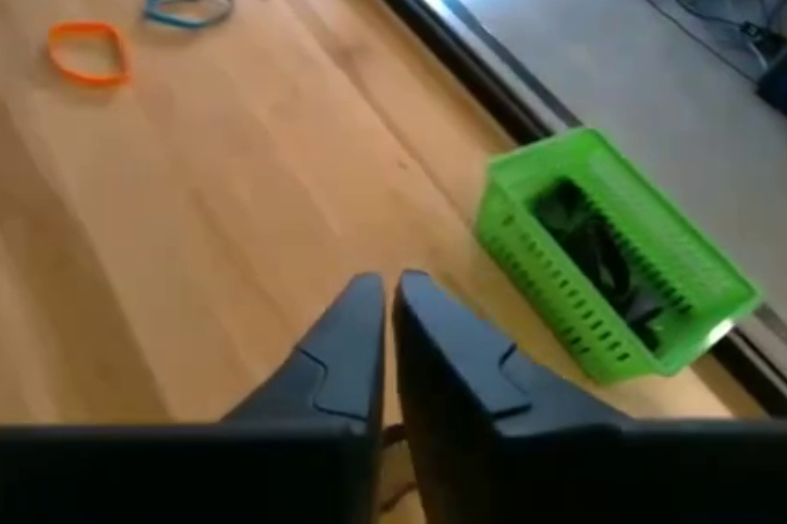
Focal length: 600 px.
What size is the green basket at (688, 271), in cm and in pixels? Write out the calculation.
Physical size: about 15.1 cm
Opposite edges: (499, 158), (698, 356)
Size in the image = sqrt((698 - 499)^2 + (356 - 158)^2) = 281 px
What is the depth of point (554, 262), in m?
0.342
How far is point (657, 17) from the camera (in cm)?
262.7
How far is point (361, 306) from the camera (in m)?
0.087
